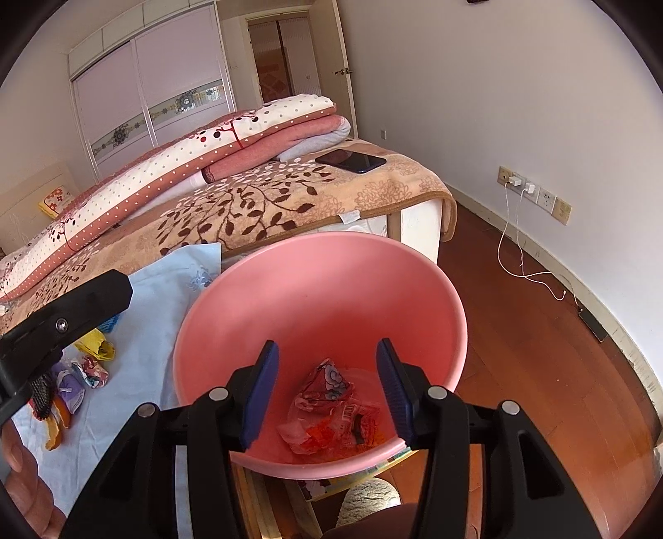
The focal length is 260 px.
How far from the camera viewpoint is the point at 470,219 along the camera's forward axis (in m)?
1.19

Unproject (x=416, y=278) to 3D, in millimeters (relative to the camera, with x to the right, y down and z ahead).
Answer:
(75, -3, 214)

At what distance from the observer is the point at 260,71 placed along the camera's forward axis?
236.3 centimetres

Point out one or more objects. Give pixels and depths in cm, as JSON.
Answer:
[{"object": "pink bucket", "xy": [318, 285], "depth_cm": 28.7}, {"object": "sliding-door wardrobe", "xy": [157, 95], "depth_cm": 153.9}, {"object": "brown leaf-print blanket", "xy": [290, 199], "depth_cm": 40.2}, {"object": "reddish wooden floor", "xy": [538, 353], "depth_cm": 58.8}]

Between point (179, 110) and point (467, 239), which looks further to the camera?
point (179, 110)

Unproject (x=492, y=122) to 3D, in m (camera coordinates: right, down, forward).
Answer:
(0.763, -0.745, 0.844)

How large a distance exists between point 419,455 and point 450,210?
0.54 m

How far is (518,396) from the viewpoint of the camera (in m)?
0.52

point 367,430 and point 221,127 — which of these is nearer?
point 367,430

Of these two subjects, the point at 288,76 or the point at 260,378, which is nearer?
the point at 260,378

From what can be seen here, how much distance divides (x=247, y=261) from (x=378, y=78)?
2098 mm

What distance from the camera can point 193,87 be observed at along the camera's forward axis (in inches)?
64.28

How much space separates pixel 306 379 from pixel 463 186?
1.38m

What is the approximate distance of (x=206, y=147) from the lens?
478 millimetres

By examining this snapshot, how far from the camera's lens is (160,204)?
1.740 ft

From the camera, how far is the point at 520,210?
894 millimetres

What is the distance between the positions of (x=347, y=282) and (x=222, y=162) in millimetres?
471

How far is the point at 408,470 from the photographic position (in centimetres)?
44.6
